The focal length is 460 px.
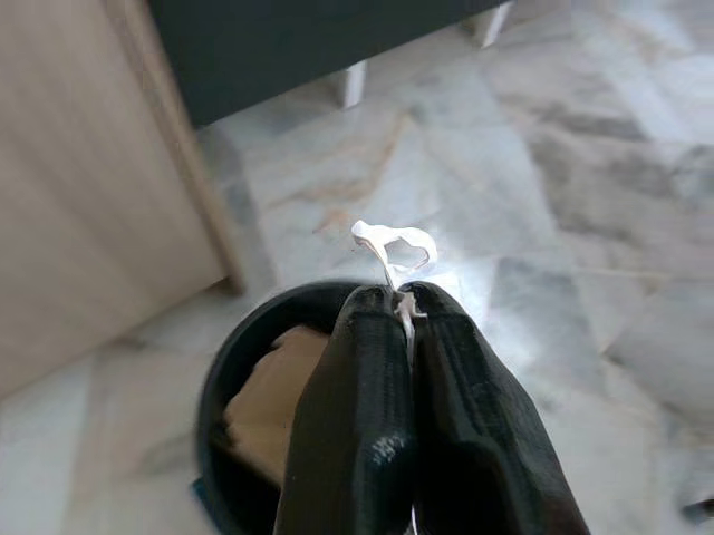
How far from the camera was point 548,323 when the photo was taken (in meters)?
0.81

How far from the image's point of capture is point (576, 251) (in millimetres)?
868

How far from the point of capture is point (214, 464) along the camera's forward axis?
411 millimetres

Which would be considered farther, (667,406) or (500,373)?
(667,406)

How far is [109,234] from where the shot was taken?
0.44 meters

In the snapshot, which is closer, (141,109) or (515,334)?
(141,109)

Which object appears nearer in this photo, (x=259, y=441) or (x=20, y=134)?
(x=20, y=134)

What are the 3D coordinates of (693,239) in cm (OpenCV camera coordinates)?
(66.9, -5.6, 90.7)

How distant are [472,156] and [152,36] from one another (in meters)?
0.73

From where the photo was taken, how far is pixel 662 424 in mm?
784

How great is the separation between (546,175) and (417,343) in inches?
37.40

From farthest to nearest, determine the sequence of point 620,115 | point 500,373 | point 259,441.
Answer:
point 620,115 > point 259,441 > point 500,373

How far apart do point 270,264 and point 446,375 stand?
756 mm

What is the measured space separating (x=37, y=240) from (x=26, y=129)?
0.406ft

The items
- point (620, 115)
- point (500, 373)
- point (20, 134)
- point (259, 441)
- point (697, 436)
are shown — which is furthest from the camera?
point (620, 115)

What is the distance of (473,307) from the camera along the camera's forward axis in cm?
80.3

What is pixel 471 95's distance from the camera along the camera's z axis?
0.99 m

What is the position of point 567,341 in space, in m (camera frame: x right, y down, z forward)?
(0.366, 0.134, 0.804)

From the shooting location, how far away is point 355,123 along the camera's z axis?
0.93 meters

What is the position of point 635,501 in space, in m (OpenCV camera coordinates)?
(0.446, 0.382, 0.732)

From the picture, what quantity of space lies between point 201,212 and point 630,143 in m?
0.93

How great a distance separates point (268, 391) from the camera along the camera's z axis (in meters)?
0.48

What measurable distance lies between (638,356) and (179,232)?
796 mm
